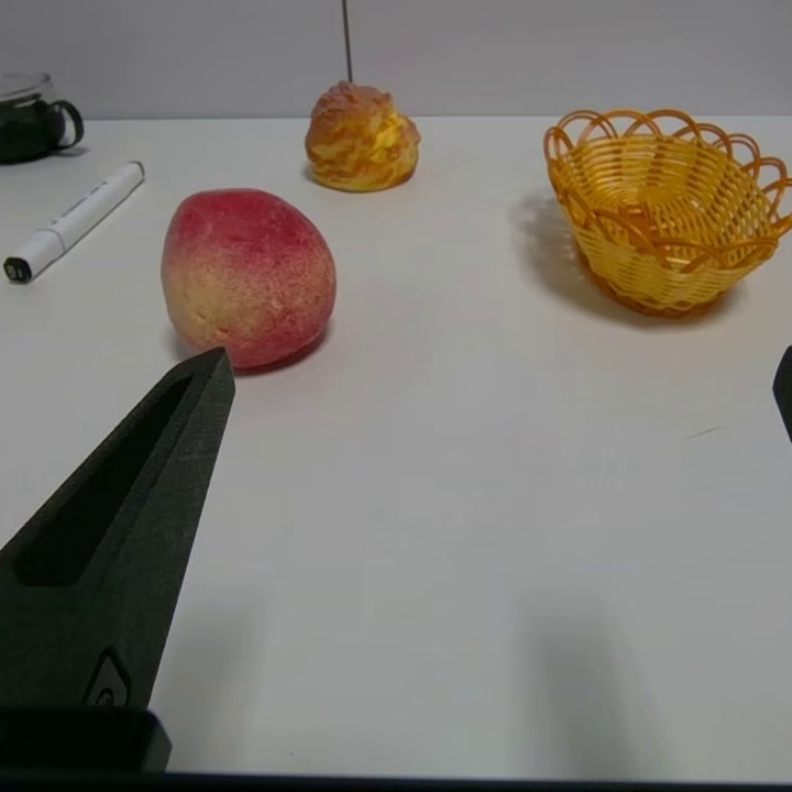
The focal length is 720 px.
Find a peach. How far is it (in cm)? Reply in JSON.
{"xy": [245, 260], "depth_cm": 28.7}
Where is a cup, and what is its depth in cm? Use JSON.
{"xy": [11, 117], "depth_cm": 52.0}
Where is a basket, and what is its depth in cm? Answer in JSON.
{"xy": [671, 190], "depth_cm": 41.1}
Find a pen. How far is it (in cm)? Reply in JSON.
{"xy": [55, 238], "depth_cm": 41.2}
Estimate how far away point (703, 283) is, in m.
0.327
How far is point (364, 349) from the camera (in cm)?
34.2
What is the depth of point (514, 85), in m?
0.599
